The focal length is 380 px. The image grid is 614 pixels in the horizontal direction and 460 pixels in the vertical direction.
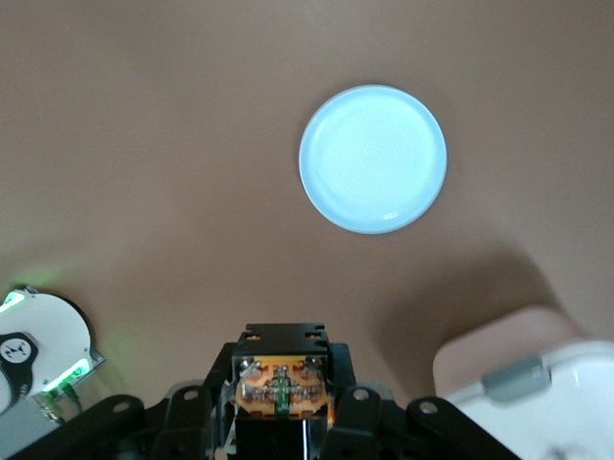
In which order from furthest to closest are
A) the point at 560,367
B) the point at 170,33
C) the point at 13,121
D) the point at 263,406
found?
the point at 13,121 → the point at 170,33 → the point at 560,367 → the point at 263,406

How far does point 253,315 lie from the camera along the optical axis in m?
0.596

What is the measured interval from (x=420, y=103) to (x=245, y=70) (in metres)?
0.227

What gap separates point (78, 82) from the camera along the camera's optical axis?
0.534 meters

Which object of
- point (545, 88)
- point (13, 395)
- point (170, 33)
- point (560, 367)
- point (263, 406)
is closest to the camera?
point (263, 406)

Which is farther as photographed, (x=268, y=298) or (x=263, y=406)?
(x=268, y=298)

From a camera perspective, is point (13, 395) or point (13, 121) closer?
point (13, 395)

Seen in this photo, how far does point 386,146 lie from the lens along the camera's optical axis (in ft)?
1.610

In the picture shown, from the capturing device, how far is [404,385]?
1.934 ft

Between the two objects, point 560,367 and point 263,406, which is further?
point 560,367

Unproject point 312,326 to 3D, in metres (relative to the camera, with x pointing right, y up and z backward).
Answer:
(0.002, -0.041, -0.160)

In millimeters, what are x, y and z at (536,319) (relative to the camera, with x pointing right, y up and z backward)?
(292, -114, -478)

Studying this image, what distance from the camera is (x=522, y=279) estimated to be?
51.5cm

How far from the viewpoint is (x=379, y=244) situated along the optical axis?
533 millimetres

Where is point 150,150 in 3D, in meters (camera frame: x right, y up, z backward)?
(-0.225, 0.115, -0.546)

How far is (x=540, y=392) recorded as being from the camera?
0.388 m

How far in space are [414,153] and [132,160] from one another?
0.399 meters

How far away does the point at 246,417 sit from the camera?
5.24 inches

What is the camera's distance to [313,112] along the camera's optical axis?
0.497 meters

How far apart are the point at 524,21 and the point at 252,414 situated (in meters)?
0.505

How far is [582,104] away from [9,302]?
2.938ft

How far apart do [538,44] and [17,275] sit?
845 millimetres

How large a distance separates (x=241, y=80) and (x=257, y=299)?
1.041 feet
